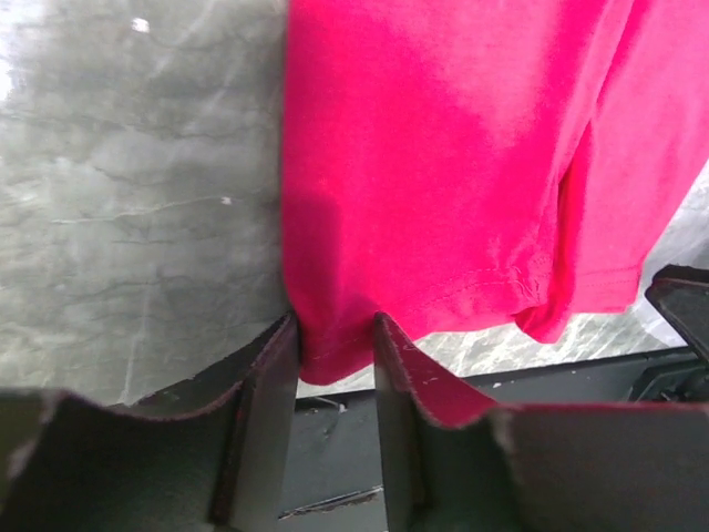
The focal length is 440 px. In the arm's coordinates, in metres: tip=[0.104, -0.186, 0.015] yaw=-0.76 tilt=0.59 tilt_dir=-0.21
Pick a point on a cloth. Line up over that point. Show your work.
Cloth: at (491, 157)
Spot straight below the gripper: (335, 320)
Error right in the image ≈ 0.061 m
Error up in the image ≈ 0.047 m
Image right, in the arm's axes = (cos(yaw), sin(yaw)) = (cos(-0.76), sin(-0.76)) = (0.725, -0.689)
Image up, in the arm's axes = (-sin(yaw), cos(yaw)) = (0.689, 0.725)
Move = error right × image right + error up × image up = 0.061 × (0.725, -0.689) + 0.047 × (0.689, 0.725) = (0.077, -0.008) m
Target = tip + move = (0.104, -0.186) + (0.077, -0.008) = (0.181, -0.194) m
Length of the move = √(0.077² + (-0.008)²) = 0.077 m
Already lined up (within 0.02 m)? 0.077 ≥ 0.02, so no
